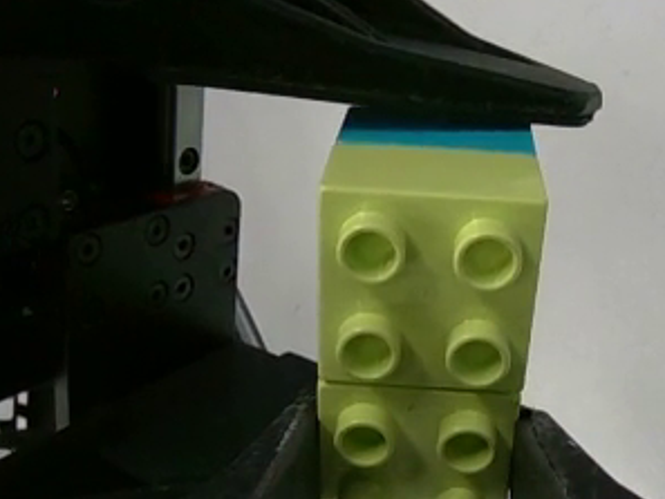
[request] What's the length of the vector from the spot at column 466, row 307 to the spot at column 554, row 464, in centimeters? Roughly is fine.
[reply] Somewhere around 3 centimeters.
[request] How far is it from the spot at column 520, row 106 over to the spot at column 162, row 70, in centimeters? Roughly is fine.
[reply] That's roughly 6 centimeters.
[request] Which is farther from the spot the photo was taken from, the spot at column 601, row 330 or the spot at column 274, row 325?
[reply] I'd go with the spot at column 274, row 325.
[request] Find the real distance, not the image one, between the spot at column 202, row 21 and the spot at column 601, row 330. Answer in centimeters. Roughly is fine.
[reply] It's about 30 centimeters.
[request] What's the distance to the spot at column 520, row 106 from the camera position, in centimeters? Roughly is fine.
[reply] Maybe 14 centimeters.
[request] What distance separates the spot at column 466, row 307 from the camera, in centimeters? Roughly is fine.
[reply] I'd estimate 13 centimeters.
